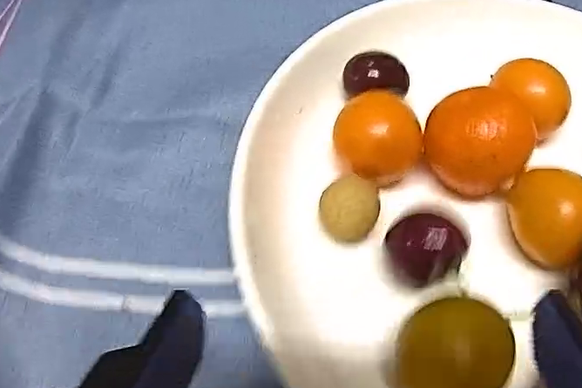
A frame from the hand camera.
If this photo were mirrored by mistake, on which side of the tangerine at (x=481, y=131) would the dark cherry at (x=374, y=68) appear, left or right?
right
If the tangerine at (x=481, y=131) slides right in the image, does the sideways gap between it and the dark cherry at (x=374, y=68) get smaller?
no
